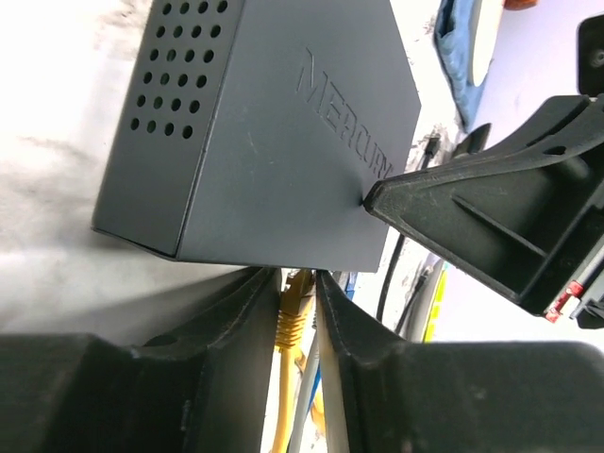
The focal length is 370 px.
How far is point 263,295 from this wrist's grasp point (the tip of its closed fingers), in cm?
2.9

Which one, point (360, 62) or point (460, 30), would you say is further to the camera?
point (460, 30)

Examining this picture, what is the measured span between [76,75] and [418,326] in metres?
0.547

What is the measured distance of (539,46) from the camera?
0.628 metres

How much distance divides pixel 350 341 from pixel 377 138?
3.92 inches

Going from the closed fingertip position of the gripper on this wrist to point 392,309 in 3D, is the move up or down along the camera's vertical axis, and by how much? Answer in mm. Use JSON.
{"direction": "down", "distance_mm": 70}

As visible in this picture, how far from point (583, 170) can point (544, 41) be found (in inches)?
24.64

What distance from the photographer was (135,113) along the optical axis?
76mm

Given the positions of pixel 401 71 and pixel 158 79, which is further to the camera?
pixel 401 71

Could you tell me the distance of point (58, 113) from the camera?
2.64 inches

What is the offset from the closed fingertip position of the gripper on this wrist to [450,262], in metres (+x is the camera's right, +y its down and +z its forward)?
(0.070, -0.005, 0.012)

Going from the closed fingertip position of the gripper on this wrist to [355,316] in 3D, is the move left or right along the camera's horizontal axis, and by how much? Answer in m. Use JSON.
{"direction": "right", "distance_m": 0.019}

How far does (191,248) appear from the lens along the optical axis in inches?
2.76

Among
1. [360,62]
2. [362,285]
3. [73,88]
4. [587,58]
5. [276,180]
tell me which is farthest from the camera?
[362,285]

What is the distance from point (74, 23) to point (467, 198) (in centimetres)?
14.6

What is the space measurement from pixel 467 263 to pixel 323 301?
0.277ft

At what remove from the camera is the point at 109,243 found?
8.3 cm

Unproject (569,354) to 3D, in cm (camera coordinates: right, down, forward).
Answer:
(2.4, 1.1, 3.3)

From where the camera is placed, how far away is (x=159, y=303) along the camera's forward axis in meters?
0.101

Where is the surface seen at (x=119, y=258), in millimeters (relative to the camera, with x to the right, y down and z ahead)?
(-43, 6, 86)

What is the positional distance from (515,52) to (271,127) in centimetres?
73.6

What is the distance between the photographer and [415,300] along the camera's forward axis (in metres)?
0.563

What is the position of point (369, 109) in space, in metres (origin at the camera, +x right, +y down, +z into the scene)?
(0.024, -0.045, 0.136)

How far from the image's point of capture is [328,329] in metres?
0.086

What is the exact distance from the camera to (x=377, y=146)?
0.155 meters

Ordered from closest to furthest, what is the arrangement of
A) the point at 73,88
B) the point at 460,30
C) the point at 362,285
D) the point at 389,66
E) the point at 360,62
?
the point at 73,88, the point at 360,62, the point at 389,66, the point at 362,285, the point at 460,30
